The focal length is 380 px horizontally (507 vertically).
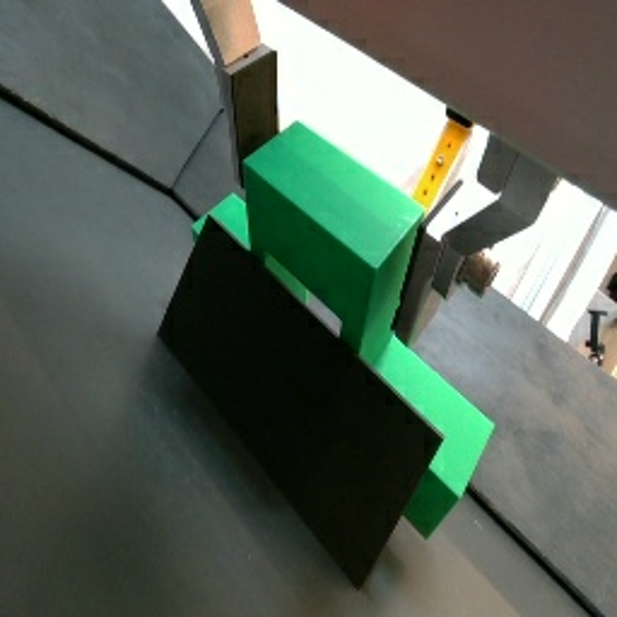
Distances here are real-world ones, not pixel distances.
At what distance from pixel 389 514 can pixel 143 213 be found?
29.9 centimetres

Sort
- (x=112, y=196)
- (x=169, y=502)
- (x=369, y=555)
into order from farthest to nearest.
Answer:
1. (x=112, y=196)
2. (x=369, y=555)
3. (x=169, y=502)

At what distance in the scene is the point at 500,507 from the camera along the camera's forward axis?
315 millimetres

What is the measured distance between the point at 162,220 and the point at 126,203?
0.149 ft

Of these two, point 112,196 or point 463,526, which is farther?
point 112,196

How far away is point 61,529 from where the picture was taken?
0.079 m

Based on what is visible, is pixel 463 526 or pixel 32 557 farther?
pixel 463 526

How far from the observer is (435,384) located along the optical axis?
160 mm

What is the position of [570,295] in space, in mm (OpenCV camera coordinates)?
(339, -15, 472)

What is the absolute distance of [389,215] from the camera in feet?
0.418

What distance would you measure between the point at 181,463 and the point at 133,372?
0.038 meters

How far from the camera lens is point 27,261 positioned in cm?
15.1

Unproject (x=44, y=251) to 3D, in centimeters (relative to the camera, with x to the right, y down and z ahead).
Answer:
(-11.4, -2.0, 16.5)

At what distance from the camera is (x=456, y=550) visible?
212 mm

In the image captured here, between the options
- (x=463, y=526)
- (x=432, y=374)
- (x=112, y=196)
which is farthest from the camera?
(x=112, y=196)

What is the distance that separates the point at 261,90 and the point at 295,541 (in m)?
0.122

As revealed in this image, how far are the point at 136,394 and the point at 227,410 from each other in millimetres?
39

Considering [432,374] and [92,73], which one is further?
[92,73]

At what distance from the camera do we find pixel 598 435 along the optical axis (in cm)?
35.6

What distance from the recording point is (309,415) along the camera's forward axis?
5.60 inches

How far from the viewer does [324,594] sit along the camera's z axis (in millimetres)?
116

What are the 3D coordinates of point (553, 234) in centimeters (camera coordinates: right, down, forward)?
(33.3, -7.6, 49.4)

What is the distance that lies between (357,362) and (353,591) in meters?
0.058
